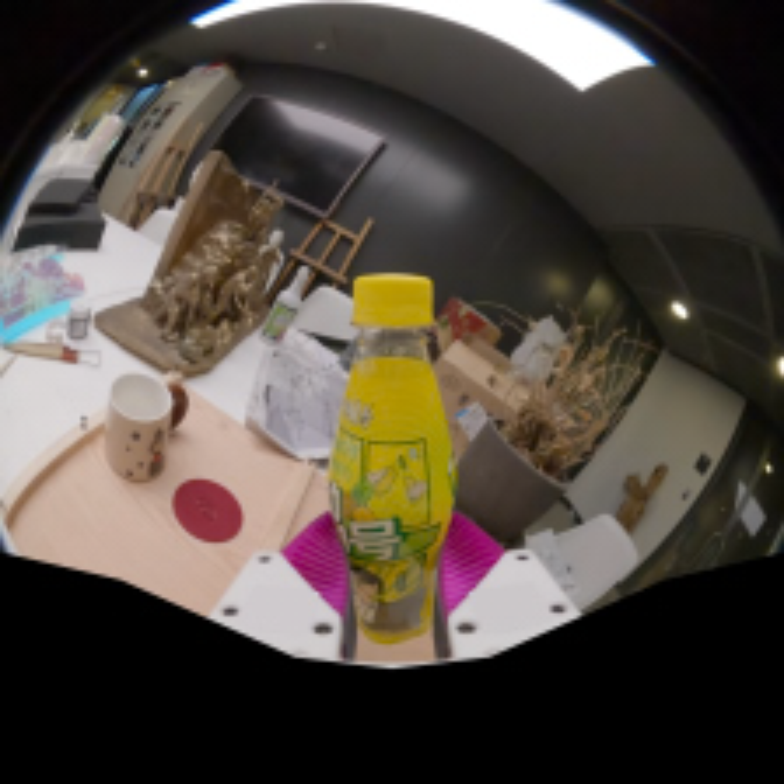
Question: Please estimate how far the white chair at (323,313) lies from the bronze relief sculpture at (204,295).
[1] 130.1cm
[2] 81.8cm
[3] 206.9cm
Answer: [1] 130.1cm

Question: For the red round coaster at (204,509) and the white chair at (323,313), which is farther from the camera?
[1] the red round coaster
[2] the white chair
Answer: [2] the white chair

